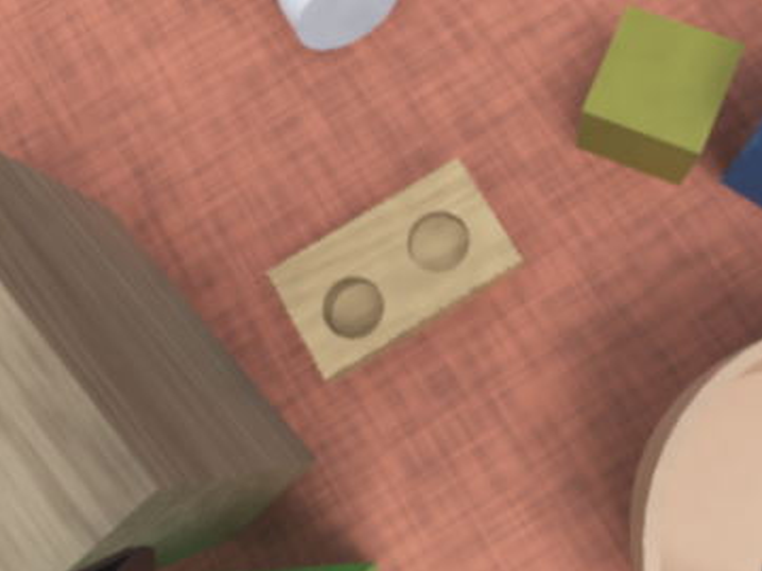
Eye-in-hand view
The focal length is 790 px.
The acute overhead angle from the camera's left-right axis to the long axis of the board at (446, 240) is 30 degrees.
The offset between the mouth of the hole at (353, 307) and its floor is 0.015 m.
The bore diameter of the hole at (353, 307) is 0.022 m.
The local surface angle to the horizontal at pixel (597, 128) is 89 degrees.
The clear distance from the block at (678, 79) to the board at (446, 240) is 0.041 m.
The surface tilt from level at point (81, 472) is 0 degrees.
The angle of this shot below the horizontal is 75 degrees.
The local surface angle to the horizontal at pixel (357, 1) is 90 degrees.
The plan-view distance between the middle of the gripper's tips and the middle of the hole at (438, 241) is 0.092 m.
